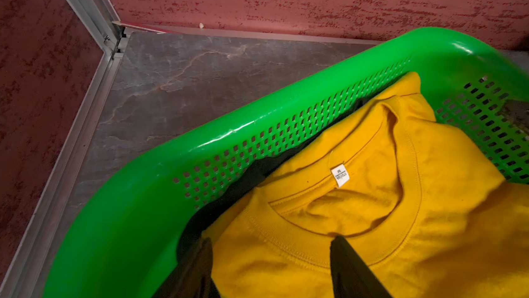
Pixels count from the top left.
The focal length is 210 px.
For a straight-on approach to the basket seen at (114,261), what lateral and vertical repositioning does the gripper need first (centimetres)? Answer: Left 8.5 cm, down 2.5 cm
Lateral offset direction of the yellow t-shirt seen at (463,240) relative to the TCP: left or right? Answer: Right
Along the approach vector, what's the offset from the TCP to the basket (centimetres)? Answer: 1.0 cm
If the gripper were to line up with the small white printed label seen at (340,173), would it shift left or right? Answer: Right
How far ahead of your fingertips is the small white printed label seen at (340,173), counting only the way the gripper faces (centimetres)? Answer: 9.9 cm
how far do I still have to push forward to be even with the yellow t-shirt
Use centimetres. Answer: 6.0 cm
